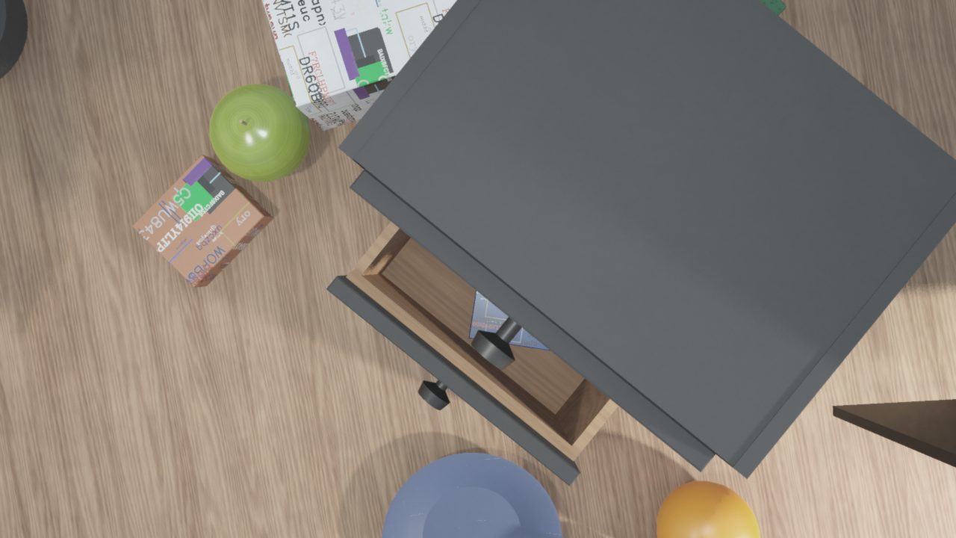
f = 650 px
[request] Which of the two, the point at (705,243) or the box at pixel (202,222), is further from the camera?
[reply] The box at pixel (202,222).
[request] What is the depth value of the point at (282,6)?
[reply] 50.1 cm.
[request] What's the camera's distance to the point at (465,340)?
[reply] 58.0 cm.
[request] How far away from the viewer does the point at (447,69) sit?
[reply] 30.3 cm.
